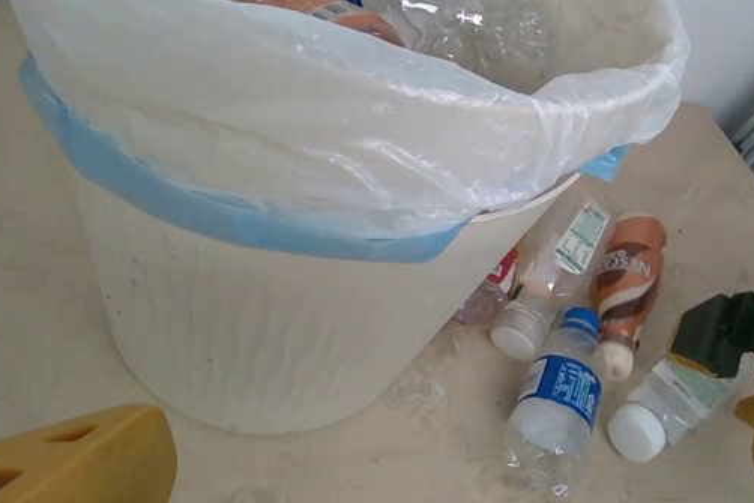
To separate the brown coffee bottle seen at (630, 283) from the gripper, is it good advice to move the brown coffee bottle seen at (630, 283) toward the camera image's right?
yes

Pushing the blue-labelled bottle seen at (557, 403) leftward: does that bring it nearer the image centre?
yes

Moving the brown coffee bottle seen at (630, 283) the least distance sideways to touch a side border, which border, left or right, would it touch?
right

